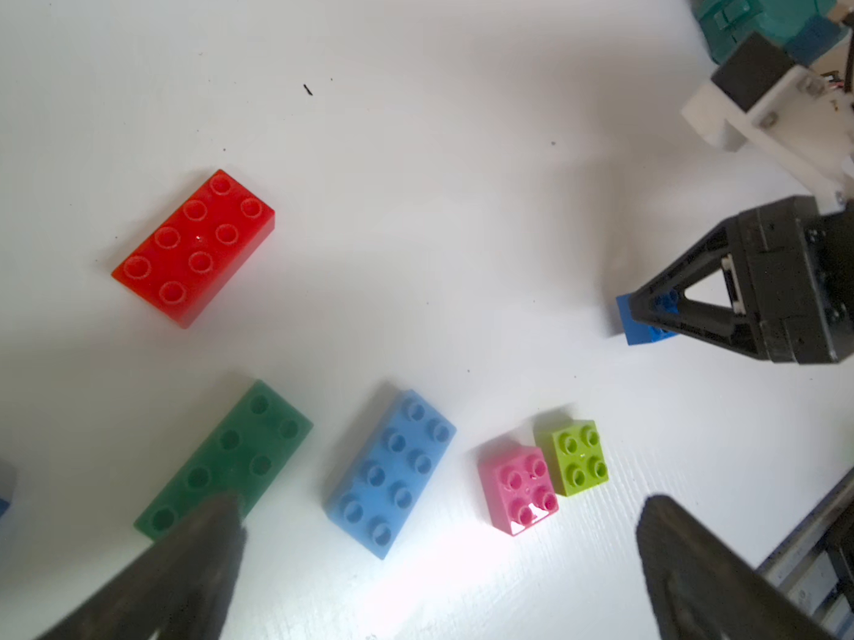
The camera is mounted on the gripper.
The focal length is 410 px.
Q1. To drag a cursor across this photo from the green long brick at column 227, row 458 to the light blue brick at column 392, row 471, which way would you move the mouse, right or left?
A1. Right

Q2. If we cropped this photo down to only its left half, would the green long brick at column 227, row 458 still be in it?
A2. Yes

